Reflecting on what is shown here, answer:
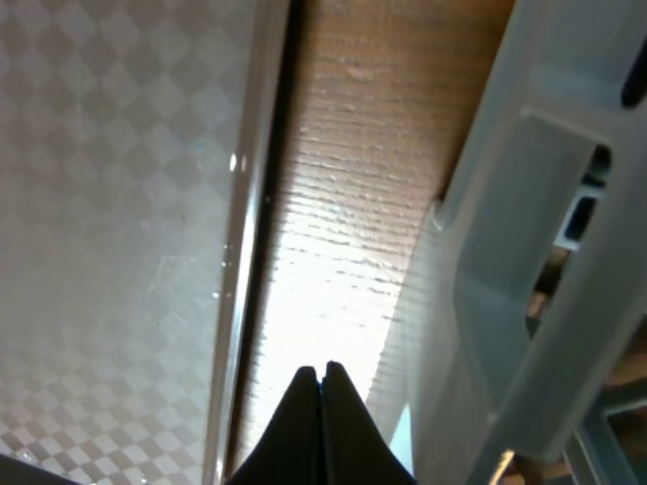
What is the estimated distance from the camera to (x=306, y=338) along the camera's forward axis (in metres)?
0.179

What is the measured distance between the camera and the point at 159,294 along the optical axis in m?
0.186

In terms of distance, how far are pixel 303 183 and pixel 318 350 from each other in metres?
0.070

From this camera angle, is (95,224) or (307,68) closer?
(307,68)

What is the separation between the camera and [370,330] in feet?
0.564

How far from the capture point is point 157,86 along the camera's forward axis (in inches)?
6.02

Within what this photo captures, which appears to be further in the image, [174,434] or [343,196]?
[174,434]

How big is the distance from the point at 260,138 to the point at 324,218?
36 millimetres

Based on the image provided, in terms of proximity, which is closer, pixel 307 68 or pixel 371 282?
pixel 307 68

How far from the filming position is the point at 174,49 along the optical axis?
0.481 feet

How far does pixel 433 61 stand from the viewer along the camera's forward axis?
13.3 centimetres

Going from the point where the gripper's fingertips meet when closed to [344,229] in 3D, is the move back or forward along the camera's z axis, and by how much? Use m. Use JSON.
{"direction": "forward", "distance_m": 0.064}

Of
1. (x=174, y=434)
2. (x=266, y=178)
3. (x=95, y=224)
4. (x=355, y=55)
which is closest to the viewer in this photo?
(x=355, y=55)

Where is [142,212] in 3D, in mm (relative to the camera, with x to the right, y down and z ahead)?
(-73, -12, 173)

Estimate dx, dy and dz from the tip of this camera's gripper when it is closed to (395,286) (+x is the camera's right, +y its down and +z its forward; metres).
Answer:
(0.029, -0.018, 0.068)

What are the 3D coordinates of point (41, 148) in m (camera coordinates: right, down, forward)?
(-0.114, -0.038, 0.171)

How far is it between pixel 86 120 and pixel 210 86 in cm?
5.4

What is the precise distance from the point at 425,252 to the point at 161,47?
0.115 metres

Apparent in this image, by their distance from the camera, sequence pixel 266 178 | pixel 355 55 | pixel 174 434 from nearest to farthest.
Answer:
pixel 355 55 < pixel 266 178 < pixel 174 434

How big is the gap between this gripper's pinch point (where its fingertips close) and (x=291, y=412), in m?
0.022

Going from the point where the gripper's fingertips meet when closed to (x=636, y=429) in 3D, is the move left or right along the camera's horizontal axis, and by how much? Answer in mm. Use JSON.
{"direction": "right", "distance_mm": 116}

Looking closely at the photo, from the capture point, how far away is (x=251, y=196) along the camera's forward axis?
6.32 inches

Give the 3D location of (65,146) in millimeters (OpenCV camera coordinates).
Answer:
(-102, -38, 169)

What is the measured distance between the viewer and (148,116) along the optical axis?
0.158 metres

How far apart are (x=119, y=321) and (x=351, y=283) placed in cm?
11.0

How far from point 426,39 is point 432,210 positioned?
53mm

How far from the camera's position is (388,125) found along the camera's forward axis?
0.468 feet
